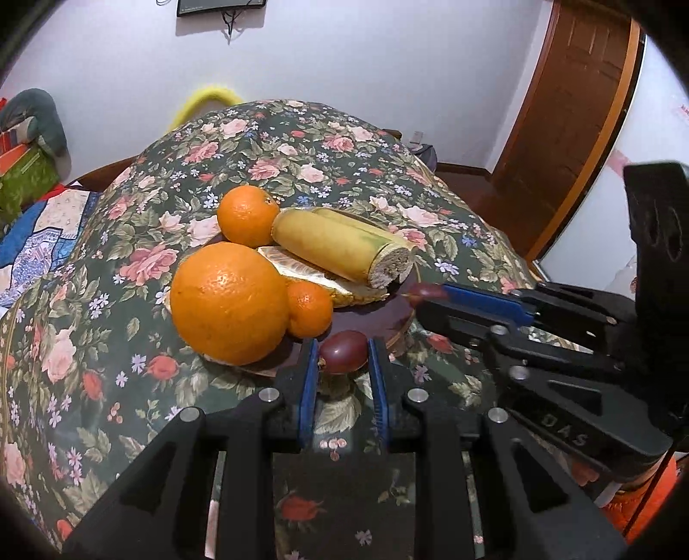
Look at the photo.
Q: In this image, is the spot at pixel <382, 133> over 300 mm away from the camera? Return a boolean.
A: true
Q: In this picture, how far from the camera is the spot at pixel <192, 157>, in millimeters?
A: 360 mm
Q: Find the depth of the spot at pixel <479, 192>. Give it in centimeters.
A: 182.9 cm
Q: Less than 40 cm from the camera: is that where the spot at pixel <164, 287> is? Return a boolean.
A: true
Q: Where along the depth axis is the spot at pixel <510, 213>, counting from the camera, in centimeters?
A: 178.4 cm
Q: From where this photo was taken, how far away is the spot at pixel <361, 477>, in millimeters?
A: 123 mm
